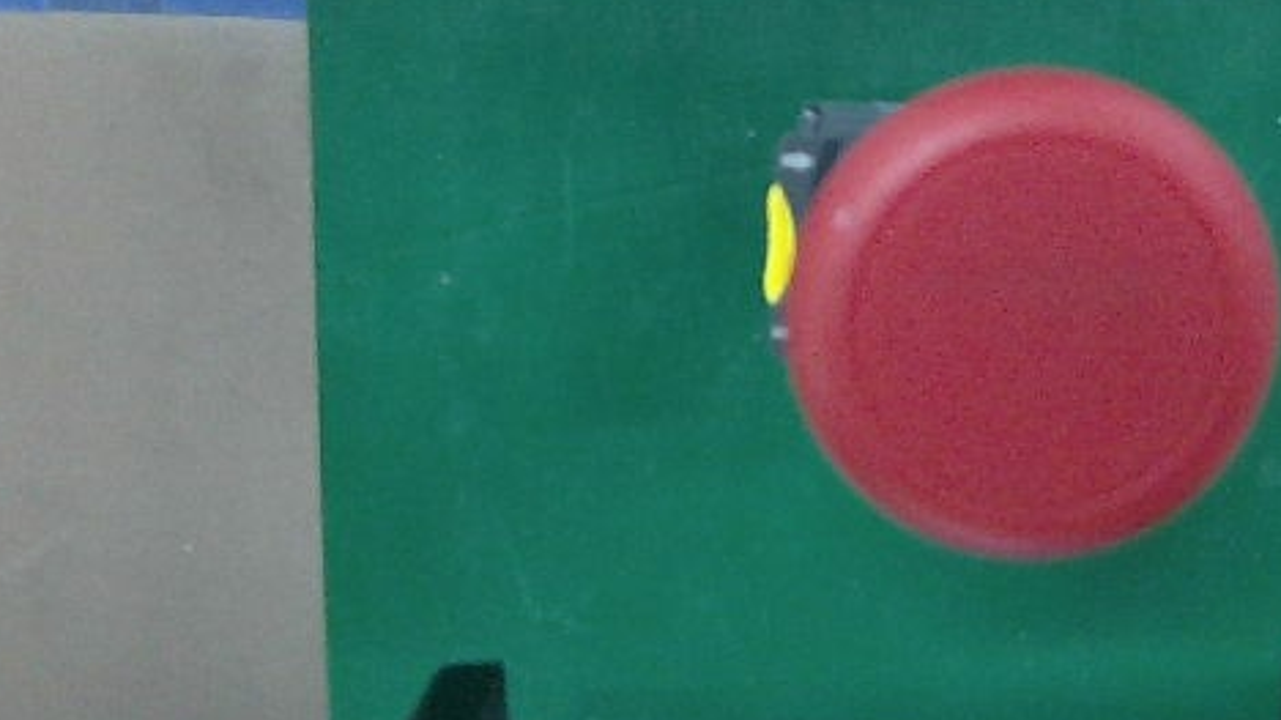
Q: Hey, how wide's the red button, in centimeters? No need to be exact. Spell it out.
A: six centimetres
